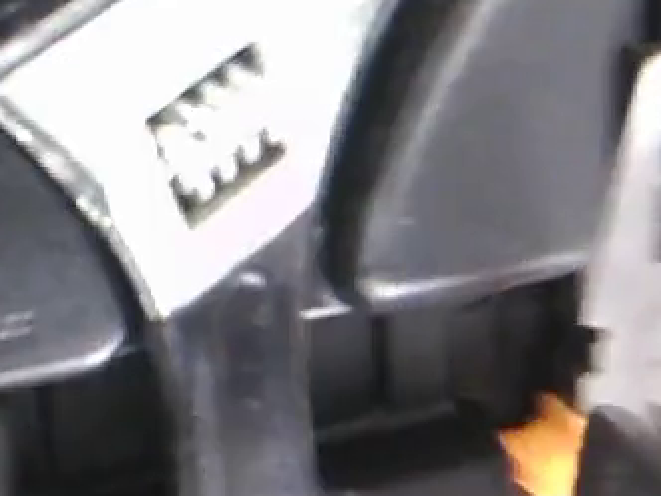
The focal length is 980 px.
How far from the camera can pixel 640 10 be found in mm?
119

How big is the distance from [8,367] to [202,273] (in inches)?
0.89

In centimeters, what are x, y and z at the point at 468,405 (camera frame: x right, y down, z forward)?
(1.9, 2.1, 13.5)

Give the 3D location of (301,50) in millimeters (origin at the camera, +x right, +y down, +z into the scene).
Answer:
(-3, -20, 97)

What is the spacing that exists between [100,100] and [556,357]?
0.240 feet

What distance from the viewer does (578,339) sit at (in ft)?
0.43

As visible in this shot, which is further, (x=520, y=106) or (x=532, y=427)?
(x=532, y=427)

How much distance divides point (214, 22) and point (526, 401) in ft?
0.23

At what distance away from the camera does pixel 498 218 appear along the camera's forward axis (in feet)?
0.37

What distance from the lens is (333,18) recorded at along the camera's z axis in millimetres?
97

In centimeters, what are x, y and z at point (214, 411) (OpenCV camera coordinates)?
(-1.3, 1.8, 10.9)

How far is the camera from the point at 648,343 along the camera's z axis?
0.441 ft

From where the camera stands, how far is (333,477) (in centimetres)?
12.6

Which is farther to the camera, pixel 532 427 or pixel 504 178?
pixel 532 427

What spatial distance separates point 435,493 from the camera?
5.12 inches

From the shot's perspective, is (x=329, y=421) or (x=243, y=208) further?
(x=329, y=421)

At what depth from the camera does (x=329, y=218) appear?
0.11 metres

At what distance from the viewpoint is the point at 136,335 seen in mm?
105

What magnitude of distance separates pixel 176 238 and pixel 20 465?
3.6 cm

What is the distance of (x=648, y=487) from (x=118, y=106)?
6.4cm

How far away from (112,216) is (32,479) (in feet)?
0.12
